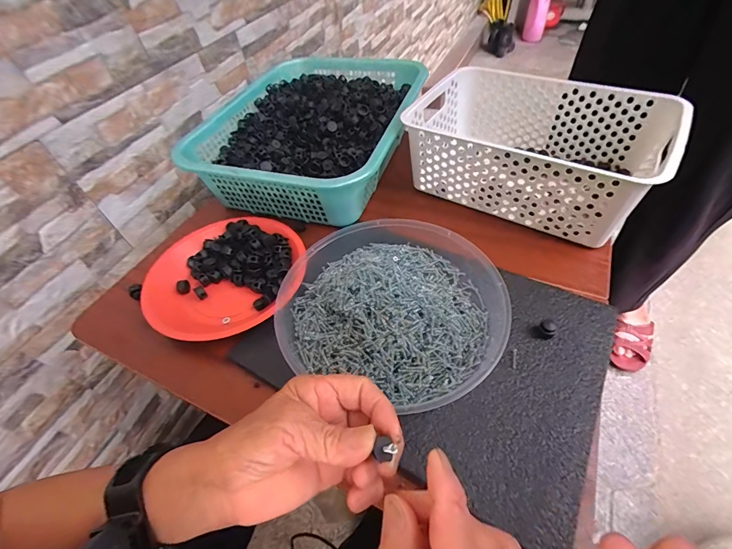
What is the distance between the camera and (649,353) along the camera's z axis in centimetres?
84.3

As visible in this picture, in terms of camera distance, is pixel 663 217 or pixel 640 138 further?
pixel 663 217

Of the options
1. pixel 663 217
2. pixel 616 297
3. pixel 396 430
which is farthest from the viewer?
pixel 616 297

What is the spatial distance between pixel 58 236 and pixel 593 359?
0.67 meters

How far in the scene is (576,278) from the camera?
1.369ft

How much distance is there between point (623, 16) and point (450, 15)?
5.489ft

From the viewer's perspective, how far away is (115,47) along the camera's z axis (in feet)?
1.54

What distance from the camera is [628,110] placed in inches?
18.30

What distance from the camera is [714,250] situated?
1036 mm

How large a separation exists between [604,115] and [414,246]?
0.33 metres

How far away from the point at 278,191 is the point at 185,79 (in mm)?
323

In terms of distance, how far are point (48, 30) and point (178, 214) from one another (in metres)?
0.29

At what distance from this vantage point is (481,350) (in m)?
0.35

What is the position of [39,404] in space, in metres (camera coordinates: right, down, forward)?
(-0.480, 0.191, 0.511)

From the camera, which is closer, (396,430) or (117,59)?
(396,430)

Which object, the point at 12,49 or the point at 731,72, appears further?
the point at 731,72

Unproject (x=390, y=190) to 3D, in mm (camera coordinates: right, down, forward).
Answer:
(39, -132, 547)

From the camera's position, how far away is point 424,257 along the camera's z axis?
1.400 feet

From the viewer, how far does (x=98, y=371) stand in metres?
0.58

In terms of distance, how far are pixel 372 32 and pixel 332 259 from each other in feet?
3.44

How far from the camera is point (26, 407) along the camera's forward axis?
498 mm

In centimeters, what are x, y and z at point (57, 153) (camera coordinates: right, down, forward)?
(-39.7, -15.5, 44.8)

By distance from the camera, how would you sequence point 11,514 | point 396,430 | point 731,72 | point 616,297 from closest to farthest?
1. point 396,430
2. point 11,514
3. point 731,72
4. point 616,297
